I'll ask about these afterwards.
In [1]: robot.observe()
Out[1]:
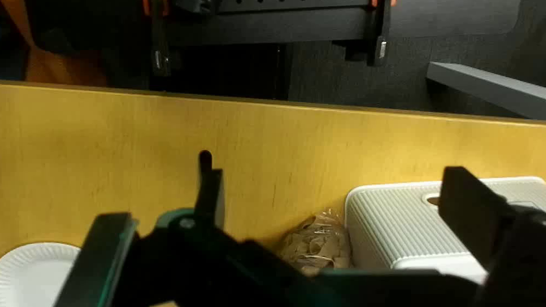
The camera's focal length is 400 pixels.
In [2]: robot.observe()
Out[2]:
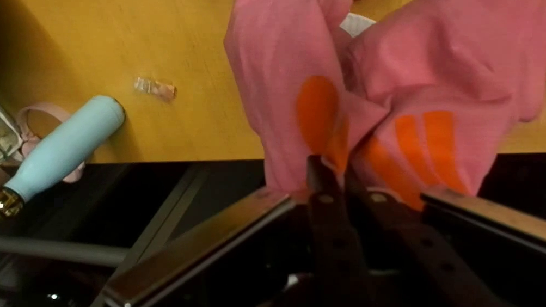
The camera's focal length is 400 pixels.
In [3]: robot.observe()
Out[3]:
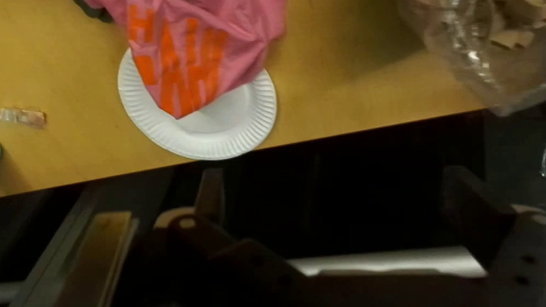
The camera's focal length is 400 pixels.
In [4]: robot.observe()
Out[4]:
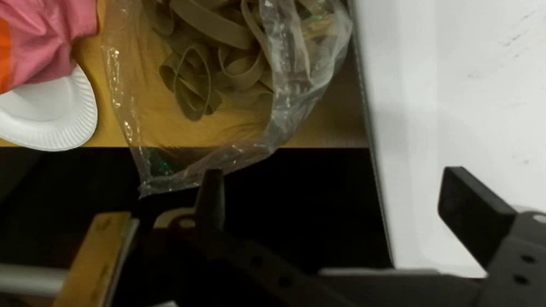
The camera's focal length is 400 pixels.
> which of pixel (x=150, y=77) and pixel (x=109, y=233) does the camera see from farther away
When pixel (x=150, y=77) and pixel (x=109, y=233) are compared by camera distance, the farther is pixel (x=150, y=77).
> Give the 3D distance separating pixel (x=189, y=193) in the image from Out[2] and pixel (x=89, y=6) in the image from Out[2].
The 3D distance between pixel (x=189, y=193) in the image from Out[2] and pixel (x=89, y=6) in the image from Out[2] comes to 38.3 cm.
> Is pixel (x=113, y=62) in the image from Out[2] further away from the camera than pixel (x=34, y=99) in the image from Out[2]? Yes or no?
no
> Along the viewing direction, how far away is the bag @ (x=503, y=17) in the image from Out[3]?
In camera coordinates, the bag @ (x=503, y=17) in the image from Out[3] has a depth of 28.4 cm.
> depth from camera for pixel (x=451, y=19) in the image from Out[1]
Pixel (x=451, y=19) in the image from Out[1] lies at roughly 49.6 cm from the camera.
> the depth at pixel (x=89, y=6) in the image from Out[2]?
The z-distance from the camera to pixel (x=89, y=6) in the image from Out[2] is 61.0 cm.
